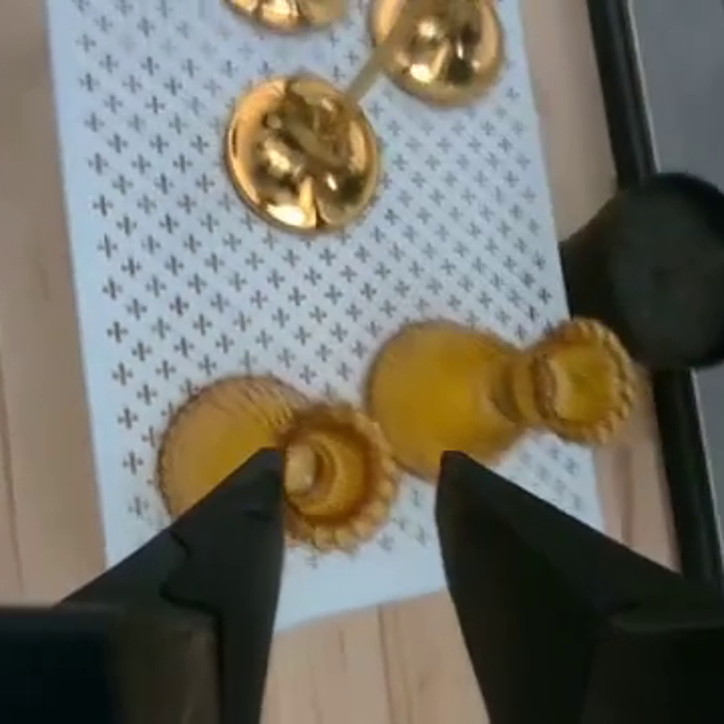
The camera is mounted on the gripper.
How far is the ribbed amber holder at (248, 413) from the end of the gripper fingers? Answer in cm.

Roughly 12.4 cm.

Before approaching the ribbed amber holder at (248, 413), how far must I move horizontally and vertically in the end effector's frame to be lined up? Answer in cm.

It's 3.0 cm left and 4.1 cm down.

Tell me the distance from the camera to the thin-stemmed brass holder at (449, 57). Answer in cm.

Roughly 28.6 cm.

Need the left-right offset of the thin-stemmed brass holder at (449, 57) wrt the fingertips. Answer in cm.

5.3 cm right, more or less.

